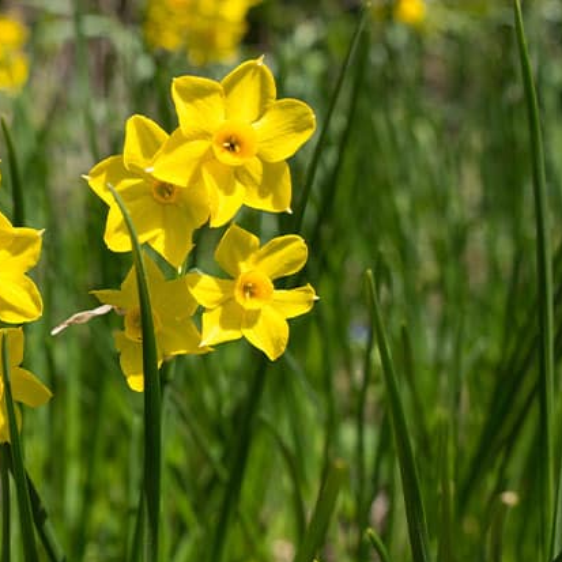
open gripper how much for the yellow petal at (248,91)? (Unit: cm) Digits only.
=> 1.2
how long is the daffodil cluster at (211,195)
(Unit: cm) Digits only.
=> 7.0
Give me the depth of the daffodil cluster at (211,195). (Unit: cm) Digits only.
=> 30.1
